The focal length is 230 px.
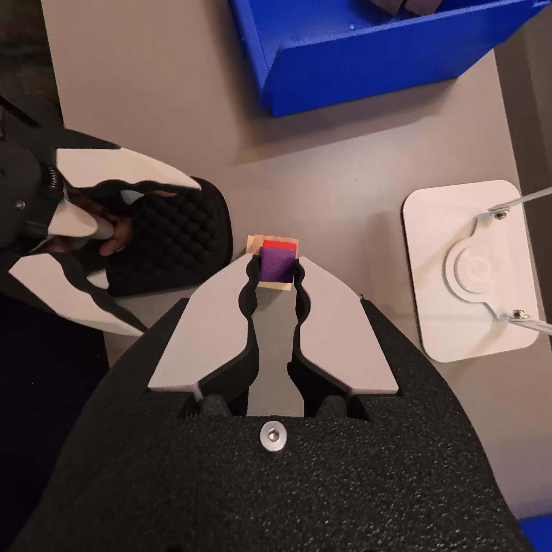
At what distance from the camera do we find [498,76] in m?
0.317

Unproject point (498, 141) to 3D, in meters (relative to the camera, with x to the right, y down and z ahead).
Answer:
(0.302, -0.183, 0.315)

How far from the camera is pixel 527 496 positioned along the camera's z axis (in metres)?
0.310

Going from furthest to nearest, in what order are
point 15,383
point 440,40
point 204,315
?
point 15,383 > point 440,40 > point 204,315

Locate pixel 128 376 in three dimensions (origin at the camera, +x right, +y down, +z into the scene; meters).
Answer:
(-0.041, 0.028, 0.065)

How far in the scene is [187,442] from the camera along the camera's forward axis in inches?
1.90

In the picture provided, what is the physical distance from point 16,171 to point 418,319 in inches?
15.91

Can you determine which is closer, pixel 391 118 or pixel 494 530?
pixel 494 530

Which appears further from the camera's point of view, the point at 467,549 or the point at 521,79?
the point at 521,79

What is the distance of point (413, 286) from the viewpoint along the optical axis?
300 millimetres

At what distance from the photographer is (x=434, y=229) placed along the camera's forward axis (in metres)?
0.301

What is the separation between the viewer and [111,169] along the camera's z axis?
6.14 inches

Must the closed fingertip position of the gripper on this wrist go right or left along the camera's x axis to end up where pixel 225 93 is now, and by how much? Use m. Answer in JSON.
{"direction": "left", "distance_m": 0.062}

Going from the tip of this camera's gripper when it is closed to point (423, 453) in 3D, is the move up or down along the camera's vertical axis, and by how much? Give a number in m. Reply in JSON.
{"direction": "down", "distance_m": 0.048}

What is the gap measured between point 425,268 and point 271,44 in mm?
343

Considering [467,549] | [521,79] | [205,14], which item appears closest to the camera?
[467,549]

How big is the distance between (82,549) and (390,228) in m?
0.336

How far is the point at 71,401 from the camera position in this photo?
0.865 ft

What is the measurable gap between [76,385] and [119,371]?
288 millimetres

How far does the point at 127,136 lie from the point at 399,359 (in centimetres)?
35.1

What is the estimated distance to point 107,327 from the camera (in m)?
0.161

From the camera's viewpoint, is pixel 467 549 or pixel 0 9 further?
pixel 0 9

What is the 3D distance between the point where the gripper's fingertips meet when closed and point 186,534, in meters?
0.119

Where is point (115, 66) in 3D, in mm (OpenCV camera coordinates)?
(-191, -248, 274)

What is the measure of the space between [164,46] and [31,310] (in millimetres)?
351

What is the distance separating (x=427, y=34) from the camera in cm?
21.7

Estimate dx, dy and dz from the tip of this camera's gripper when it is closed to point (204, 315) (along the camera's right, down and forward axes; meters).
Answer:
(-0.026, 0.024, -0.059)
